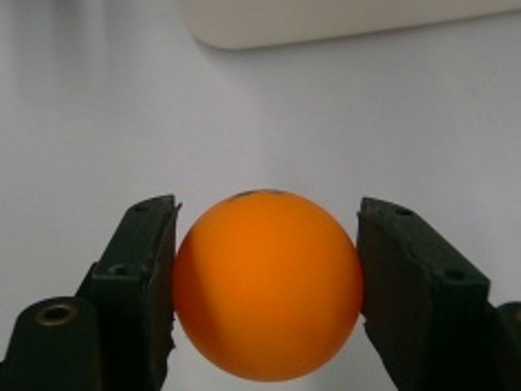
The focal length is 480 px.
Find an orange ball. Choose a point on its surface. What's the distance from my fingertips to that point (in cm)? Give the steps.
Where the fingertips would meet: at (256, 225), depth ≈ 11.2 cm
Orange ball: at (267, 277), depth ≈ 7.4 cm
Forward = object depth − fingertip depth = 7.4 − 11.2 = -3.8 cm
Right of the fingertips ≈ -0.1 cm
Down from the fingertips ≈ 0.6 cm
Straight-line distance = √(forward² + right² + down²) = √((-3.8)² + (-0.1)² + 0.6²) = 3.8 cm
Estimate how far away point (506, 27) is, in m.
0.282
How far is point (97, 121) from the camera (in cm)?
26.5
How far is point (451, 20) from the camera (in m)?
0.272
